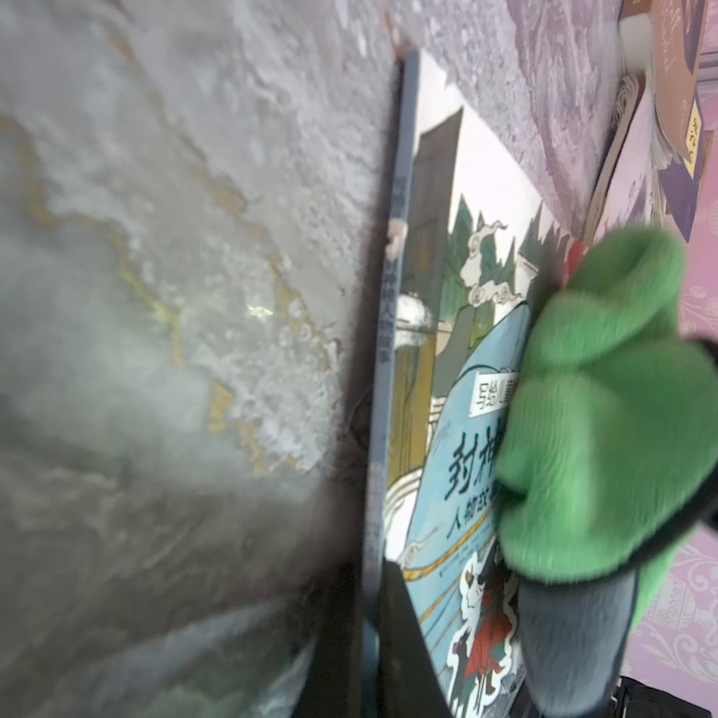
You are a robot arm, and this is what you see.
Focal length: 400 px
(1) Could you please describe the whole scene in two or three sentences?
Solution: A thin illustrated book with Chinese writing on its cover lies on a grey, marble-patterned surface with yellowish veins. A fuzzy green item with a grey part and a dark band covers some of the book, and dark gripper fingers reach in from the bottom edge. More books or papers and a pink patterned surface can be seen along the right side.
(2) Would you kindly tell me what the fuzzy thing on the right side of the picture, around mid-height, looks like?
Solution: It is a soft, fuzzy green item with a dark band and a grey part at its lower end.
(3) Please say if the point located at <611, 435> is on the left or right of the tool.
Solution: Right.
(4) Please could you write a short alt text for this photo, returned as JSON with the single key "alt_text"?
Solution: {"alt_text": "Close-up of an illustrated Chinese book on a grey marbled surface, partly covered by a fuzzy green item, with dark gripper fingers at the bottom edge."}
